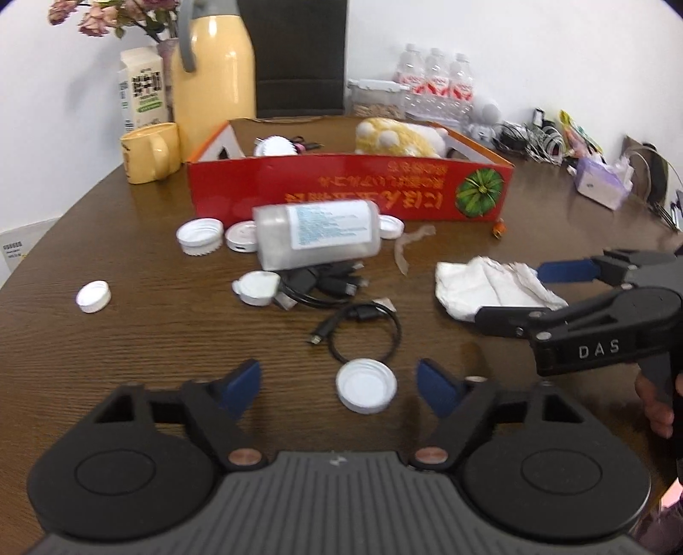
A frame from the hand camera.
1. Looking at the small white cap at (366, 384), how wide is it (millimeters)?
~31 millimeters
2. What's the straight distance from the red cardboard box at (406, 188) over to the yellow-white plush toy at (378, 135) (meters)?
~0.063 meters
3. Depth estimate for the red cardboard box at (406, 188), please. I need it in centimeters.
~28.8 centimeters
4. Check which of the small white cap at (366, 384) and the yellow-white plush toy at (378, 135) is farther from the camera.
the yellow-white plush toy
